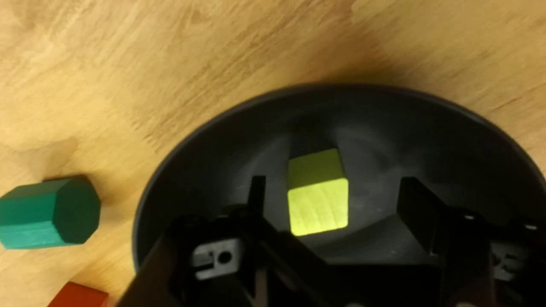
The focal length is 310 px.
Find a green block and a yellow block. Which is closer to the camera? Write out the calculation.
Green block: pixel (33, 217), depth ≈ 16.9 cm
Yellow block: pixel (318, 207), depth ≈ 14.6 cm
Depths: 14.6 < 16.9
Answer: yellow block
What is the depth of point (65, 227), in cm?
17.5
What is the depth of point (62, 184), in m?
0.180
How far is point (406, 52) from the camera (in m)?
0.151
